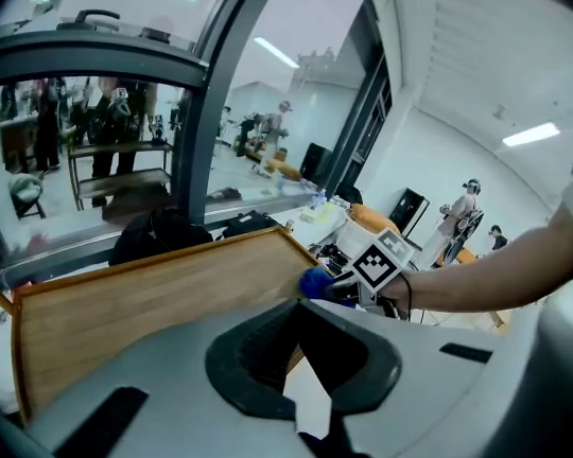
Question: In terms of distance from the camera, by what margin does the point at (435, 186) exceed the point at (318, 224)? I need it in m.
Answer: Just about 1.01 m.

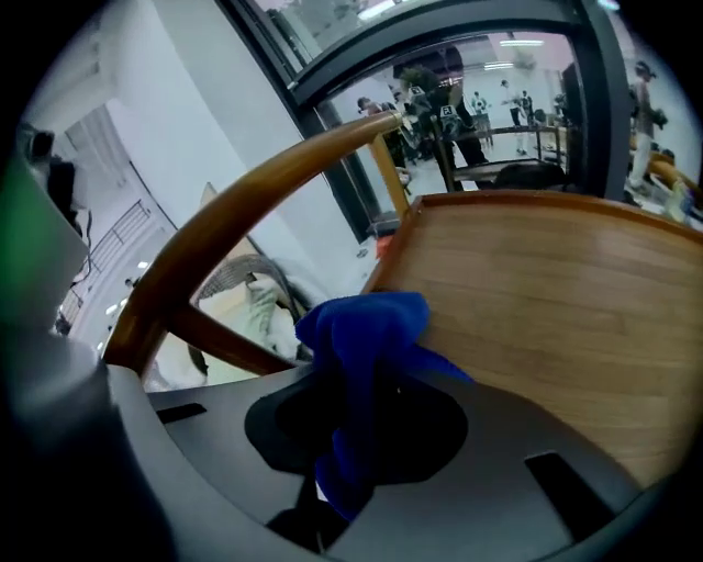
Question: In terms of distance from the camera, by what margin does the point at (426, 224) exceed the point at (298, 175)? I need it in m.
Answer: Just about 0.10 m.

